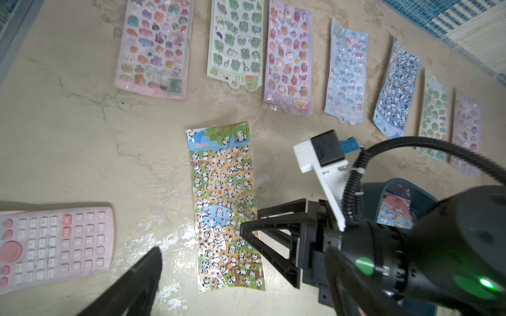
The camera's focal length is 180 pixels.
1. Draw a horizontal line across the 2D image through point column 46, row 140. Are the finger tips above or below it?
below
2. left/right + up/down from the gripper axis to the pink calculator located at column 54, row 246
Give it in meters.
left: 0.221 m and down: 0.096 m
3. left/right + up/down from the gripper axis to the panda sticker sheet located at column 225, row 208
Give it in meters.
left: 0.029 m and down: 0.108 m
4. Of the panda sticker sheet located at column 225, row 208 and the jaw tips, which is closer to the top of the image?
the panda sticker sheet located at column 225, row 208
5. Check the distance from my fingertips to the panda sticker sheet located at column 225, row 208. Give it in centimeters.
18.6 cm
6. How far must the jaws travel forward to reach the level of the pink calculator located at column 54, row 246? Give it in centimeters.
7.6 cm
